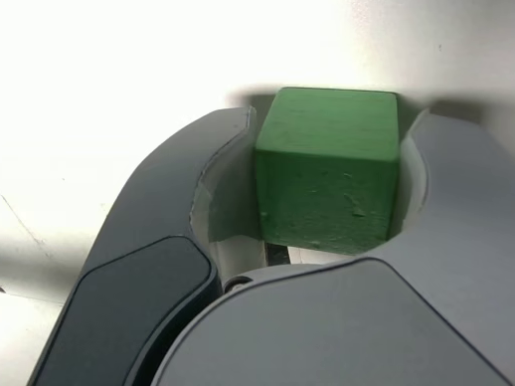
The width across the green cube works out to 1.5in.
